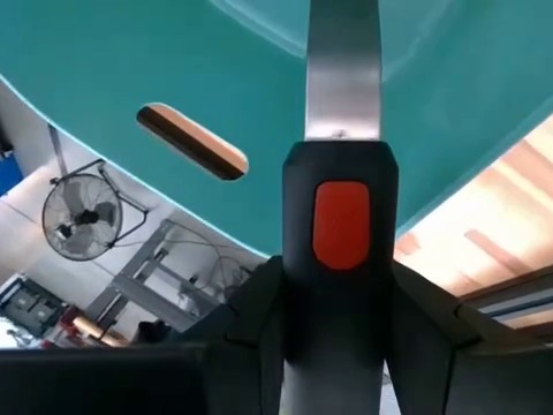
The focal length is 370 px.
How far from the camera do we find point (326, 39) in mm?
86

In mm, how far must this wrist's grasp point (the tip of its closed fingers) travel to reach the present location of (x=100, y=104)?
140

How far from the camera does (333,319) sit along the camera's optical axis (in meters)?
0.09

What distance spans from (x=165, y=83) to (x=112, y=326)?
2.43 metres

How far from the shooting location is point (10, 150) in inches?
124.06

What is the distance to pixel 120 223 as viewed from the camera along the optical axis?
255.8 centimetres

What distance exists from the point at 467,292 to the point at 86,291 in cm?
403.3

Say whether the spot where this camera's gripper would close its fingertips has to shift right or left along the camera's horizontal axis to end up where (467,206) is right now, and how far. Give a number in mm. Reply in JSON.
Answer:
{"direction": "right", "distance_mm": 111}

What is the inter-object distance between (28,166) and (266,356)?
380.8cm

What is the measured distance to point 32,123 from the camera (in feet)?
8.52

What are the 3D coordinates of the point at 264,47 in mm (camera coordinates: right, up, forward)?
(-6, 89, 209)

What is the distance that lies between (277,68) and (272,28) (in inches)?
0.89

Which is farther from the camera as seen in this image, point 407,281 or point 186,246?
point 186,246

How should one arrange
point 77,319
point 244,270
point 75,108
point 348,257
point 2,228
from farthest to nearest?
point 2,228 → point 244,270 → point 77,319 → point 75,108 → point 348,257

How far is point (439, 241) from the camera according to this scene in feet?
0.91

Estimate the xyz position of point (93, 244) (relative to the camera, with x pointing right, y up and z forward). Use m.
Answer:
(-1.159, -0.239, 2.434)

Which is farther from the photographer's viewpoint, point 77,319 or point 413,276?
point 77,319

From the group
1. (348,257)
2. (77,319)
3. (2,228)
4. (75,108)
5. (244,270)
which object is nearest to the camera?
(348,257)

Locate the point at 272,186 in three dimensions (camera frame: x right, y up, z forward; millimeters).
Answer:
(-2, 10, 179)

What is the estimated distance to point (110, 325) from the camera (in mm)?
2223

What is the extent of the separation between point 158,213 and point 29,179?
4.594 feet

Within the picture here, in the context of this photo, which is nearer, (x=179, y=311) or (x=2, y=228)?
(x=179, y=311)

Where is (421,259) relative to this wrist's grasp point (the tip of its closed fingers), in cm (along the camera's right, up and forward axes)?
(10.4, -2.4, 19.5)

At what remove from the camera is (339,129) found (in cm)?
8.6

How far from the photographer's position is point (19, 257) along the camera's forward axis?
3822 mm

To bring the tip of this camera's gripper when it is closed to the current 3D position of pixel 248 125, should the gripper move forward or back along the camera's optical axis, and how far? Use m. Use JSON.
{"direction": "forward", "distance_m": 0.084}

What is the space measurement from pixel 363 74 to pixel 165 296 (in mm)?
2628
